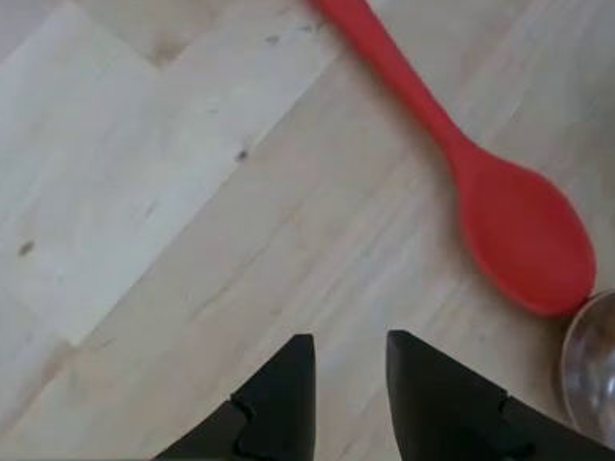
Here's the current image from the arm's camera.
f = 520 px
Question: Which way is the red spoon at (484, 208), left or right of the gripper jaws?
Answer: right

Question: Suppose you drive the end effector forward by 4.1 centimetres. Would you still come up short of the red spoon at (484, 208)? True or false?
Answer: True

